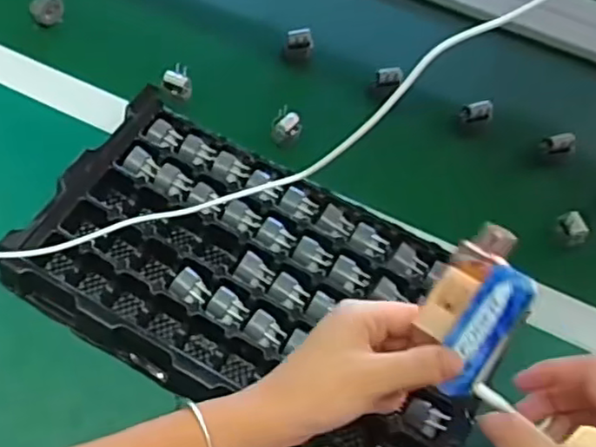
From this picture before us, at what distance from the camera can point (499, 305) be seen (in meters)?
0.38

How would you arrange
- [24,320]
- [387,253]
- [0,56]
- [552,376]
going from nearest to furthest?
1. [552,376]
2. [24,320]
3. [387,253]
4. [0,56]

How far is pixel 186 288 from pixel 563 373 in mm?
260

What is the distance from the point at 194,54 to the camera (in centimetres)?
63.5

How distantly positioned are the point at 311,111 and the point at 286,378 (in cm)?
111.0

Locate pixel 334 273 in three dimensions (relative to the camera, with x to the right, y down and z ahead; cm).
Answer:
(2.7, 4.2, 52.4)

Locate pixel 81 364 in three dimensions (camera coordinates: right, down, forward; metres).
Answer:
(-0.160, 0.104, 0.457)

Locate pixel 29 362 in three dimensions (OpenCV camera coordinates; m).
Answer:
(-0.195, 0.101, 0.446)

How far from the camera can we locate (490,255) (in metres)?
0.39

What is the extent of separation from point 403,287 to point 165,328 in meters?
0.18

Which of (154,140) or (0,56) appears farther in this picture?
(0,56)

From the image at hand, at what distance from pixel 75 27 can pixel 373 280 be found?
0.40m

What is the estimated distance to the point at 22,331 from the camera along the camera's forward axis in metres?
0.45

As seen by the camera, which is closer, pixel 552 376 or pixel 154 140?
pixel 552 376

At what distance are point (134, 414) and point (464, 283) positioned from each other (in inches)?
9.54

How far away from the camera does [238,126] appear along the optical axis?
62.8 centimetres

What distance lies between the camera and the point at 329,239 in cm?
53.4

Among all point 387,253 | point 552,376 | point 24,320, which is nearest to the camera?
point 552,376

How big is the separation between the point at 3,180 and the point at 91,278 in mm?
241

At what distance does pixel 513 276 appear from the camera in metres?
0.38

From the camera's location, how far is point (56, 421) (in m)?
0.44

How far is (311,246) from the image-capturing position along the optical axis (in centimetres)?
52.9

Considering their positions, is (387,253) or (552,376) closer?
(552,376)
